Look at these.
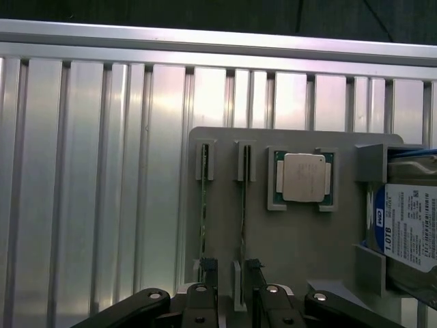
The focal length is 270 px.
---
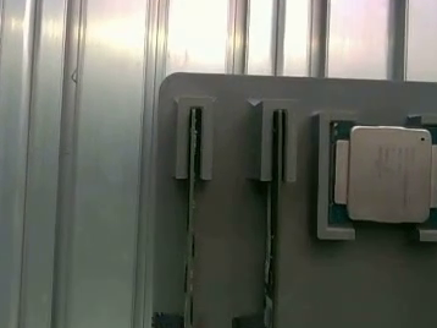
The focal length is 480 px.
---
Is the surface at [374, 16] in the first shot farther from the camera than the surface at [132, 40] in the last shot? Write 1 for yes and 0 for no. 1
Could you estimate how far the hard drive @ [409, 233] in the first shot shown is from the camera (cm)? 19.5 cm
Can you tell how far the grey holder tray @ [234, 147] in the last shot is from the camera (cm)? 22.8 cm
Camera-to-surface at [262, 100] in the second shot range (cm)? 20.8 cm
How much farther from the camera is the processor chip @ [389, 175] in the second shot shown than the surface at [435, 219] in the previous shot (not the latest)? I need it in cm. 4.8 cm
